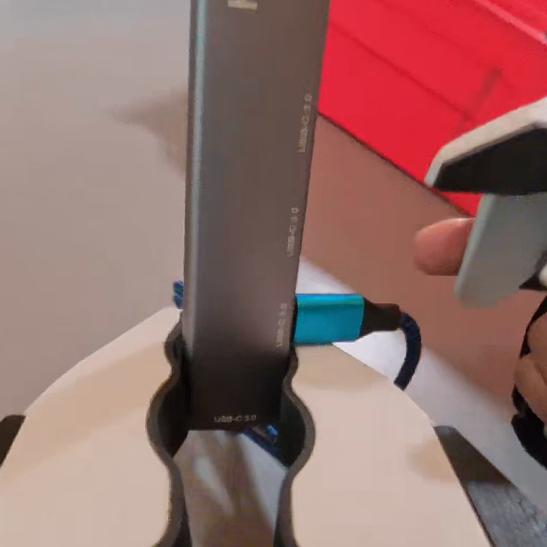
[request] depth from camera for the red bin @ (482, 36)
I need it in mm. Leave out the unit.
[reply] 336
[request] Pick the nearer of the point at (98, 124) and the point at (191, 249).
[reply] point at (191, 249)
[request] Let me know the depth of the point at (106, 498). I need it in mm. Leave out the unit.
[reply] 74
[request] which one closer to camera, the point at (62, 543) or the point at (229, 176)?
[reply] point at (62, 543)
